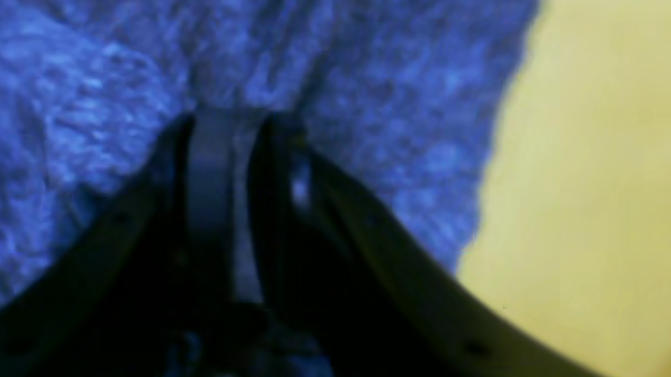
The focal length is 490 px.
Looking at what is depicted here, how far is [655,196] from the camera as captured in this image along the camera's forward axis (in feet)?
0.527

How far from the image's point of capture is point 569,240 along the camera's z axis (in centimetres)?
16.2

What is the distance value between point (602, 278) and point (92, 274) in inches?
5.96

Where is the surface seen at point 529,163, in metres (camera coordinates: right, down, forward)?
(0.058, -0.008, 0.157)

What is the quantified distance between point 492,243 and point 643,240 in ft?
0.148

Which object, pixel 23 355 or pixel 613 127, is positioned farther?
pixel 613 127

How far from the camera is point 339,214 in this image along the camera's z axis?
0.087m

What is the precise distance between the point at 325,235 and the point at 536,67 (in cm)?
10.1

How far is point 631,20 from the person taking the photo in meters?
0.154

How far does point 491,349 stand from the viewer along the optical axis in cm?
6.1

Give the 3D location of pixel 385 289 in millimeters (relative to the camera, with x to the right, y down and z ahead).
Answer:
(7, 14, 70)

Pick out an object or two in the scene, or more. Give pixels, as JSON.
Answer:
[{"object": "T-shirt", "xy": [59, 30]}]

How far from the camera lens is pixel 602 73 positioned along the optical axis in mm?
155

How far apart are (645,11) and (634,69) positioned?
17 mm

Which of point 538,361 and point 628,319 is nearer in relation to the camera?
point 538,361

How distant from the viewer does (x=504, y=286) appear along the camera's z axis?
16.2 centimetres

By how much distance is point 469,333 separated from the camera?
64 mm
